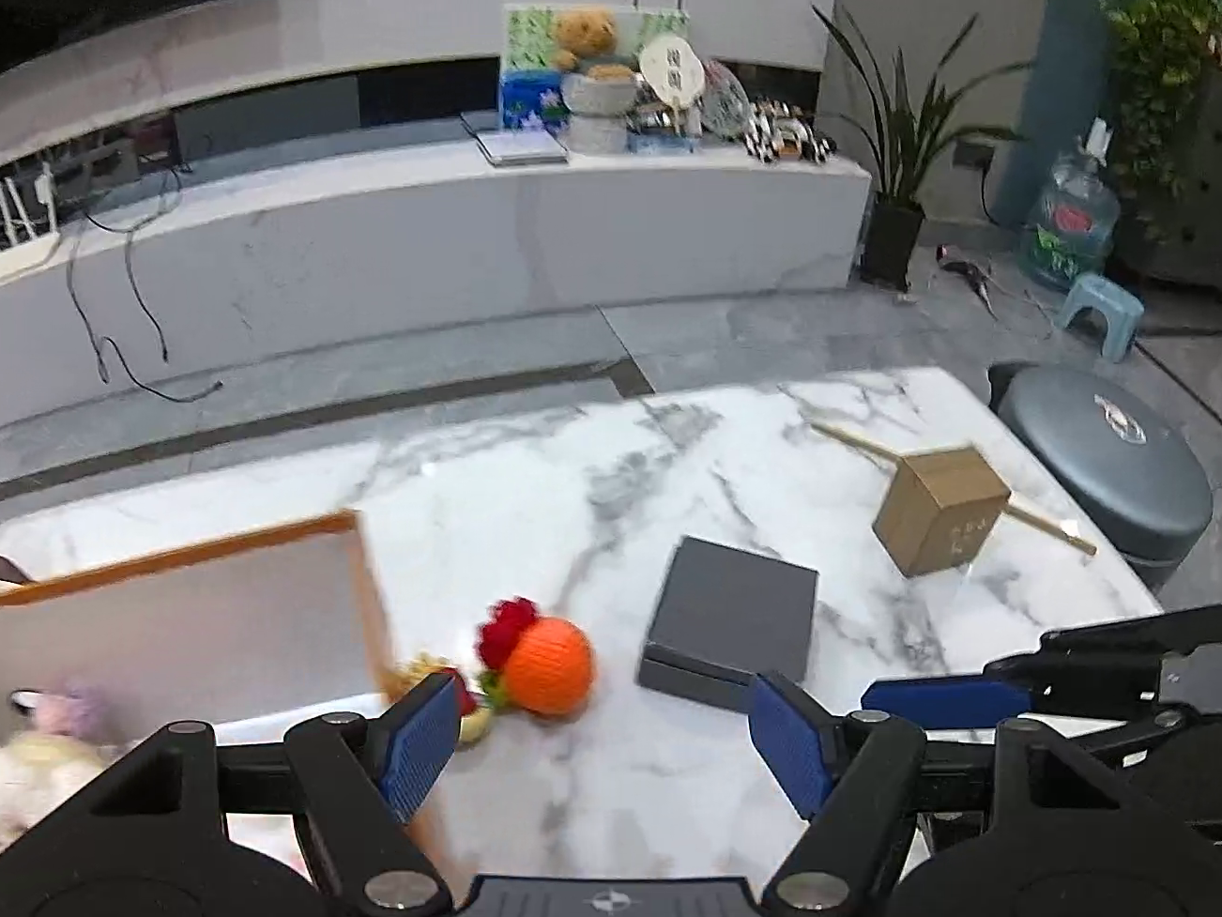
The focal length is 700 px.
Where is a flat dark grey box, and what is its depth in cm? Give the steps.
Position in the image: (733, 625)
Opposite edges: (655, 609), (809, 650)
Size in the image = √((809 − 655)² + (650 − 609)²) = 159 px
Actual size ≈ 7.3 cm
Distance from the camera = focal length × actual size ÷ size in the image = 700 × 7.3 ÷ 159 = 32.1 cm
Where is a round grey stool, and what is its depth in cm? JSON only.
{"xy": [1108, 475], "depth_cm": 48.1}
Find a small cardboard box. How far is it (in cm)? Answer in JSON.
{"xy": [944, 512], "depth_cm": 34.6}
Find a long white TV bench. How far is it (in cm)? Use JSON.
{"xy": [372, 240], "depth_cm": 112.7}
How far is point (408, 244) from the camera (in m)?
1.156
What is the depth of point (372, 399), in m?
1.130
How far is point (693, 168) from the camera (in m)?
1.226
